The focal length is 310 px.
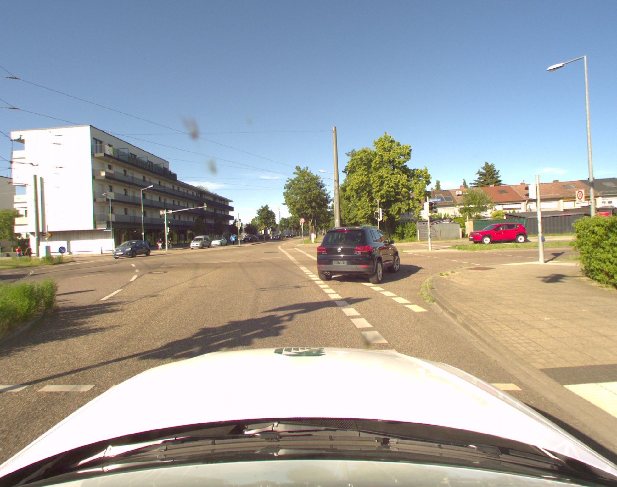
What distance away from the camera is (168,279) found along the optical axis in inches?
397

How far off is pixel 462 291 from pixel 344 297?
2556 millimetres

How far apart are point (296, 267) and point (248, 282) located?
13.5ft

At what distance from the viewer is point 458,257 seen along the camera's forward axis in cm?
1553

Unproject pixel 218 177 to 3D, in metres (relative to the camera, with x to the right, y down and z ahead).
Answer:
(-8.37, -6.00, 27.55)

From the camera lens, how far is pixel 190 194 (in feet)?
221

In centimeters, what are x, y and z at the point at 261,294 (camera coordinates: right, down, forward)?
(-117, 123, 751)

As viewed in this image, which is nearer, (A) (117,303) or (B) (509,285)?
(A) (117,303)

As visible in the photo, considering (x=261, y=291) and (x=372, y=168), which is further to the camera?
(x=372, y=168)

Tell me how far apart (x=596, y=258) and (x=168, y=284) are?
10898mm

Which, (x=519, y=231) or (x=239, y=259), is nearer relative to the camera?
(x=239, y=259)

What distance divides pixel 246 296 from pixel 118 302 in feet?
9.46

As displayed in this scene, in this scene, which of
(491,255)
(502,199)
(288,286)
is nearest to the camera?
(288,286)

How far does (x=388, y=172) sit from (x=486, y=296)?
26.4 metres

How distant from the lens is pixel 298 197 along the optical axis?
49385 millimetres

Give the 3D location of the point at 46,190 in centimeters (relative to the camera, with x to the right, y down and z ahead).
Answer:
(-3378, -675, 3759)

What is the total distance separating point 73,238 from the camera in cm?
3956

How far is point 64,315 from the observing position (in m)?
5.74

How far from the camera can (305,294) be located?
7.42 meters

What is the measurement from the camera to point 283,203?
51288mm

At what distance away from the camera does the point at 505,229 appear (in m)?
24.5

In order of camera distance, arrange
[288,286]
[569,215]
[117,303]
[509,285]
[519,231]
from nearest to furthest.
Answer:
[117,303] < [509,285] < [288,286] < [519,231] < [569,215]

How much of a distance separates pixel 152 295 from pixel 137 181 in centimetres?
4752
